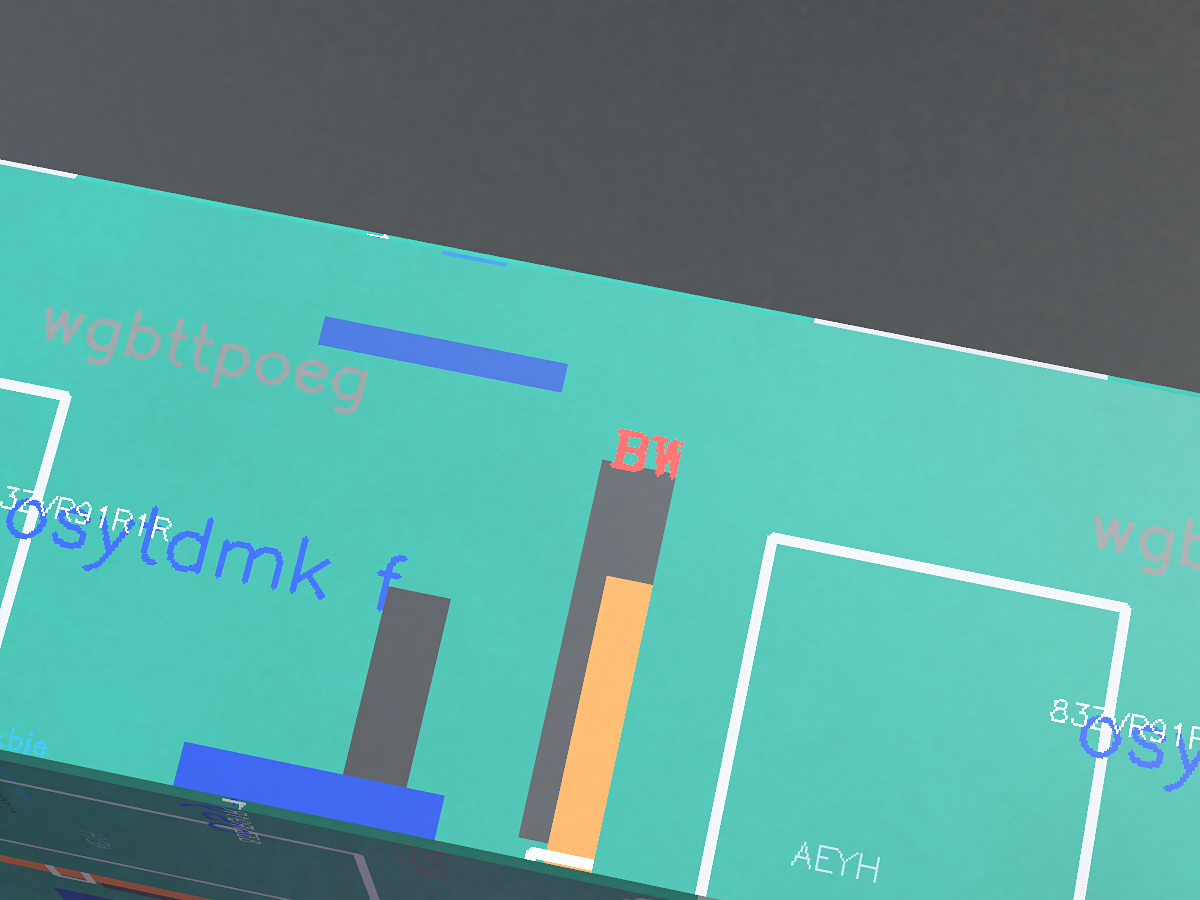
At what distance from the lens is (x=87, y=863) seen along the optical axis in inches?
12.83

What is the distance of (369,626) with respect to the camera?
0.934ft

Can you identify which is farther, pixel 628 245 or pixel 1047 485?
pixel 628 245

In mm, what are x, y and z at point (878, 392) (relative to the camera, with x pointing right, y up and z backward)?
(27, 5, -292)

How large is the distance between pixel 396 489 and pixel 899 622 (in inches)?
1.92

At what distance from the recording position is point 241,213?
0.298 m

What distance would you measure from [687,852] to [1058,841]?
0.034m

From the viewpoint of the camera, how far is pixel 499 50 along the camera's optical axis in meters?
0.622

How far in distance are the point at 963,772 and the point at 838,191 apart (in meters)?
0.342

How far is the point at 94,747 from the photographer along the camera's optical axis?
0.922 feet

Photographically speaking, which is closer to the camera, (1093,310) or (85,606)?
(85,606)

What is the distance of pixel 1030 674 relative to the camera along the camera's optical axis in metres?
0.283

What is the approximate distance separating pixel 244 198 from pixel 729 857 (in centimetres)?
35.5

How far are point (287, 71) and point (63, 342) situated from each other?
0.333m

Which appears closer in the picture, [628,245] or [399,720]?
[399,720]

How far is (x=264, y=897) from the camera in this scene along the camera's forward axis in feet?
1.058

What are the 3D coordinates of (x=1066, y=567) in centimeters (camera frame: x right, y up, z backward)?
(4.4, -1.1, -28.7)

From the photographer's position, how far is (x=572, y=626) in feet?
0.934

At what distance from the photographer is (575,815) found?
279mm

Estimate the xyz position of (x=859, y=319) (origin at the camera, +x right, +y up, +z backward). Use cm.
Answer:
(5.1, 2.6, -60.3)

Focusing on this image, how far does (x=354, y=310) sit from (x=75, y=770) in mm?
51
